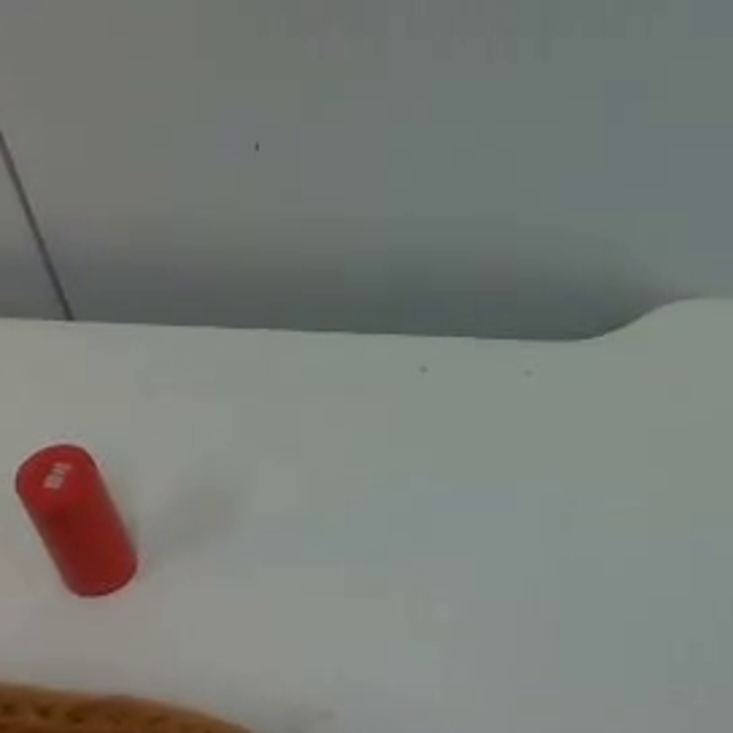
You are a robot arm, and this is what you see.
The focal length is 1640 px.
The real-world width of the red cylinder @ (60, 483) is close to 2.7 centimeters.
The red cylinder @ (60, 483) is at a depth of 57.9 centimeters.
